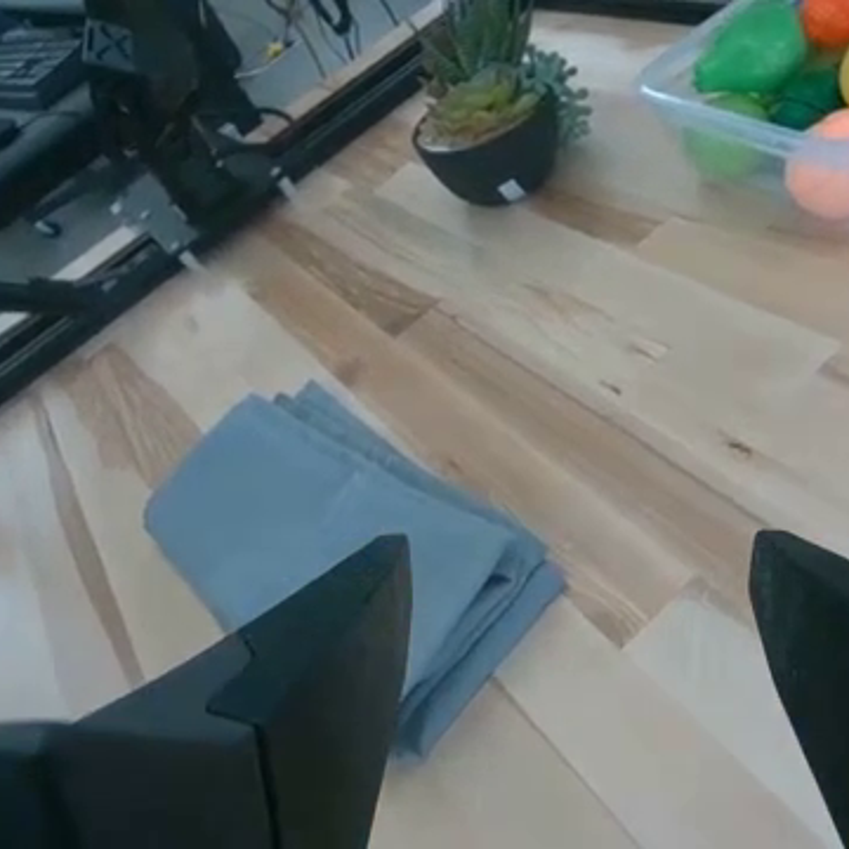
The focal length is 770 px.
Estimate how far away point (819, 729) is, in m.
0.086
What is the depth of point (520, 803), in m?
0.280
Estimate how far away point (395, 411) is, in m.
0.447
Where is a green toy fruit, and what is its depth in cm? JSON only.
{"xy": [751, 60], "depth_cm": 42.2}
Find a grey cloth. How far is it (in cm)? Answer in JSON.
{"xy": [288, 486], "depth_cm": 41.4}
